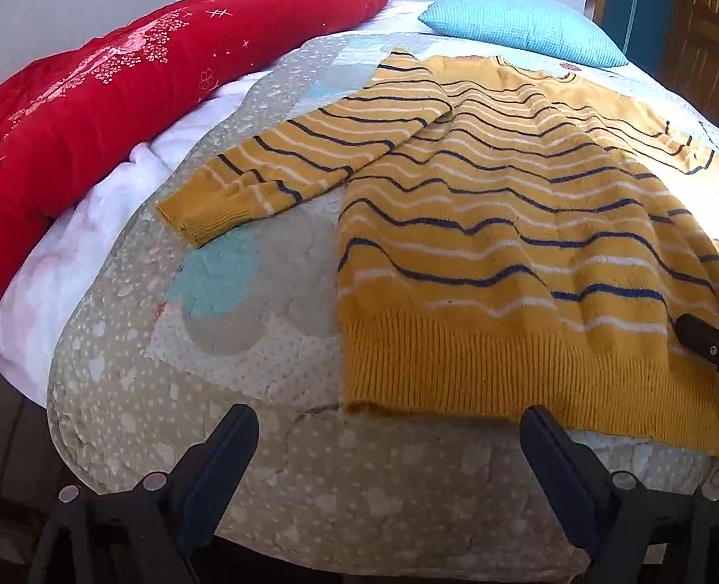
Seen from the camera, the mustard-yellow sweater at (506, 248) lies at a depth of 0.173 metres.
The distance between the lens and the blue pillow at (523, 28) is 0.468 metres.
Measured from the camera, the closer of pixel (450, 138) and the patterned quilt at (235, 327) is the patterned quilt at (235, 327).
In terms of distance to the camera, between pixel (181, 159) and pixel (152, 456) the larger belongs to pixel (181, 159).
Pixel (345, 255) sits 0.175 metres from the camera.
